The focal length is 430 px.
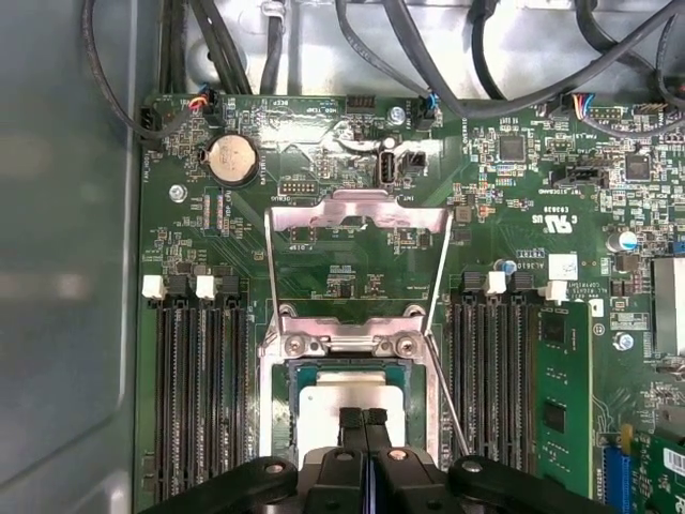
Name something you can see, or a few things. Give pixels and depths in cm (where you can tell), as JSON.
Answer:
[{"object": "green card", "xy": [562, 395], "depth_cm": 16.2}, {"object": "case wall", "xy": [64, 267], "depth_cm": 13.4}, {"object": "thin wire locking lever", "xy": [445, 390]}, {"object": "cpu cover", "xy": [359, 210]}]

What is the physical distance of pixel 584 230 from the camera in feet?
0.617

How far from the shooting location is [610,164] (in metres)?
0.190

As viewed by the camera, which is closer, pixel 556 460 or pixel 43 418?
pixel 43 418

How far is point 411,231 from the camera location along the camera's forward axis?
18.5 centimetres

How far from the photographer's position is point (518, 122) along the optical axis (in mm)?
190

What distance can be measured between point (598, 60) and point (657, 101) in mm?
46

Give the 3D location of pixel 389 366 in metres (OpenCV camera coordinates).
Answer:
(0.020, 0.044, 0.177)

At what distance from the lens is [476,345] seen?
18.1cm

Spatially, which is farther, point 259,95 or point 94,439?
point 259,95

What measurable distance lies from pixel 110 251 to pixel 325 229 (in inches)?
3.38

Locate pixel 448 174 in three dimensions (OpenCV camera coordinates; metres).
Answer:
(0.048, -0.039, 0.187)

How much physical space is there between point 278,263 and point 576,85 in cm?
14.9

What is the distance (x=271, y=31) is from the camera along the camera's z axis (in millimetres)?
202

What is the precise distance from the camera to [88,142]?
0.483ft

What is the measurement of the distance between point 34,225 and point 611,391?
0.745ft

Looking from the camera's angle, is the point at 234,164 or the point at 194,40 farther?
the point at 194,40

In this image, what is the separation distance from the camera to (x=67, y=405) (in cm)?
13.7
